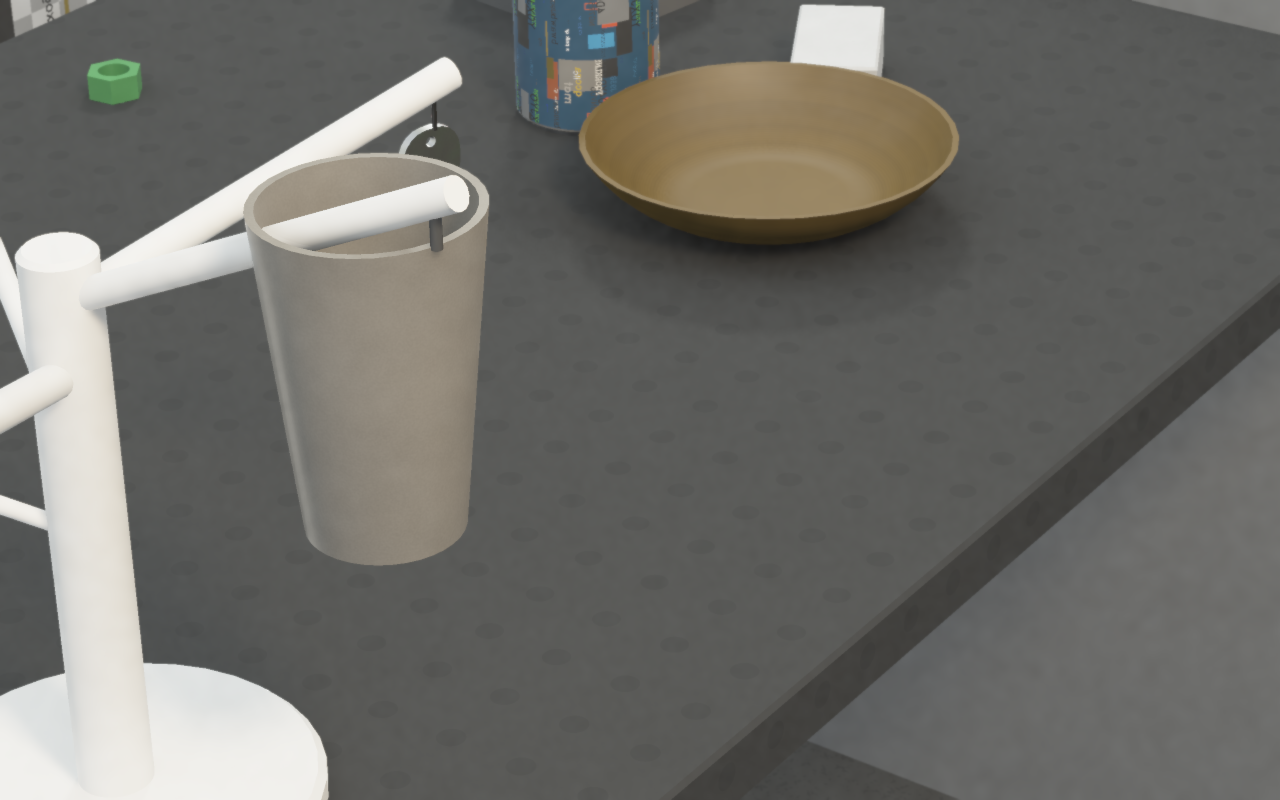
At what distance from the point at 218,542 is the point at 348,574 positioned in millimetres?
60

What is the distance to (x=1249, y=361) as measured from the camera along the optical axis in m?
2.108

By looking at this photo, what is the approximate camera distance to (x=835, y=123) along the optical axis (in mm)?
1630

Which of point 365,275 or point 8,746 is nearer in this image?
point 365,275

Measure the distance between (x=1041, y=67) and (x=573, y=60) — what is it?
0.262 meters

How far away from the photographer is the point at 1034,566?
2.285 meters

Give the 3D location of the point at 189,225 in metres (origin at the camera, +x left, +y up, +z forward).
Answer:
(0.149, 0.058, 1.080)

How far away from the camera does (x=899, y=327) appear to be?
1470 millimetres

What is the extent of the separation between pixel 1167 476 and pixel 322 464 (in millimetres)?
1263

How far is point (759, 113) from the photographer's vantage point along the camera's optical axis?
1639 millimetres

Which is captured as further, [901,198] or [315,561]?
[901,198]

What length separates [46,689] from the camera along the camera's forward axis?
3.939 feet

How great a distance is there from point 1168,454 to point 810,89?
0.629 m

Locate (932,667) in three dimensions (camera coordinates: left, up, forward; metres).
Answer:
(-0.213, -0.195, 2.381)

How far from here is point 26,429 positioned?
4.595 ft

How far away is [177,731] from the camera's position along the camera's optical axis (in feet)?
3.857
